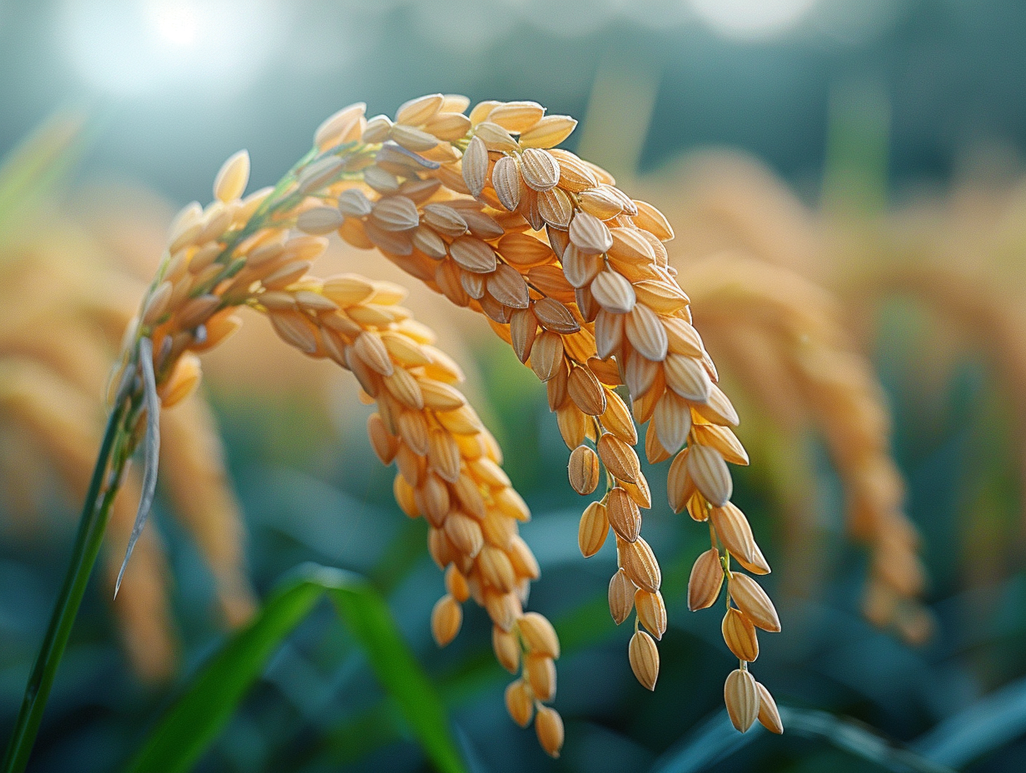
far object point (446, 424) vs the golden rice grain located at (710, 474): point (446, 424)
the rice leaf located at (146, 451) ↔ the drooping rice panicle located at (384, 370) distance (millimeters): 29
dist the golden rice grain located at (710, 474) to point (453, 129) (millimeters): 52
straight-line distance point (745, 600) to point (546, 335) (millimeters): 38
